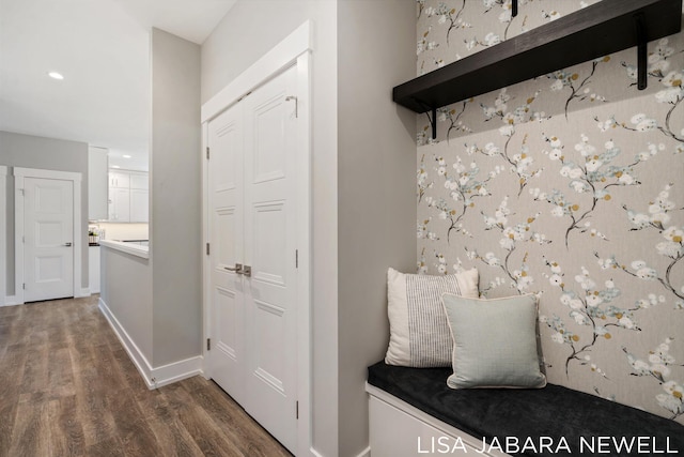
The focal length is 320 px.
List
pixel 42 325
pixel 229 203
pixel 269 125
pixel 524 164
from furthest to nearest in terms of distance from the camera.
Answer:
1. pixel 42 325
2. pixel 229 203
3. pixel 269 125
4. pixel 524 164

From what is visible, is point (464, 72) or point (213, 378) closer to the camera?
point (464, 72)

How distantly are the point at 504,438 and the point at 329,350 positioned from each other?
2.28ft

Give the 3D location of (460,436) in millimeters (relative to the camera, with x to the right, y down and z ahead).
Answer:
(422, 741, 1137)

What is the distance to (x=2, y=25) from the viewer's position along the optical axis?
2.28 meters

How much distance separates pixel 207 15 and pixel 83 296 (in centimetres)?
525

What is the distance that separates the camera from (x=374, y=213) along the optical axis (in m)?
1.51

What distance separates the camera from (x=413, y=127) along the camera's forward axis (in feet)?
5.73

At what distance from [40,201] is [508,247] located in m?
6.42

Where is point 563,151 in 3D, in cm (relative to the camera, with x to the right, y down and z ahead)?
(90, -31, 129)

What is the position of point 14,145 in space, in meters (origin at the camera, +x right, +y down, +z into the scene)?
(-4.84, -1.23, 4.70)

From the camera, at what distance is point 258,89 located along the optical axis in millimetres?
1847

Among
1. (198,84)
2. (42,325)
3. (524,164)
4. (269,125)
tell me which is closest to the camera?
(524,164)

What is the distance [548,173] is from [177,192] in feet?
7.74

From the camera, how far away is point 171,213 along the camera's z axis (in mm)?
2363

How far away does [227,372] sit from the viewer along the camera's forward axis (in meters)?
2.14

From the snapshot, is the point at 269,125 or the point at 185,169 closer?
the point at 269,125

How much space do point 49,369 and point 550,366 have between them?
350 centimetres

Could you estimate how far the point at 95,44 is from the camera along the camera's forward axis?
8.36ft

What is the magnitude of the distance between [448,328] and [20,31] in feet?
11.7

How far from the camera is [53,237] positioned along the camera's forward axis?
16.5 feet

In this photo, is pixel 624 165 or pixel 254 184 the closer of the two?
pixel 624 165

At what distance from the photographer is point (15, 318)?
4043 millimetres
